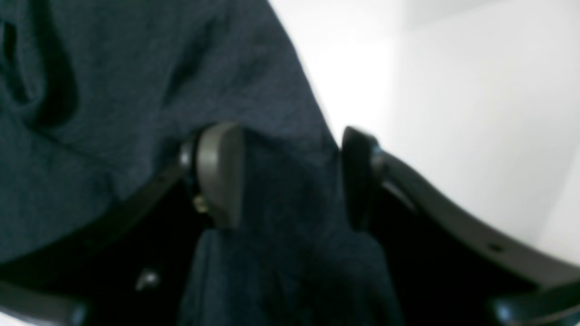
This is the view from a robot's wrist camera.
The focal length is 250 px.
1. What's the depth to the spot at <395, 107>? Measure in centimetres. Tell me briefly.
The estimated depth of the spot at <395, 107> from the camera is 12.1 cm.
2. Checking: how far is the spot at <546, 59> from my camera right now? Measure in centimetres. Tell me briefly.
Along the camera's viewing axis, the spot at <546, 59> is 12.2 cm out.
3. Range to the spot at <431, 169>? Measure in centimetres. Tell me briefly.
The camera is separated from the spot at <431, 169> by 12.2 cm.
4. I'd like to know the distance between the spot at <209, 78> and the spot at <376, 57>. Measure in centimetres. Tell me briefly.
As the crow flies, the spot at <209, 78> to the spot at <376, 57> is 8.0 cm.
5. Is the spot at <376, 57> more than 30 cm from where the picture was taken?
No.
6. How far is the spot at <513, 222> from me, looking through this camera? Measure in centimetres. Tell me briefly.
The spot at <513, 222> appears at a camera distance of 12.3 cm.
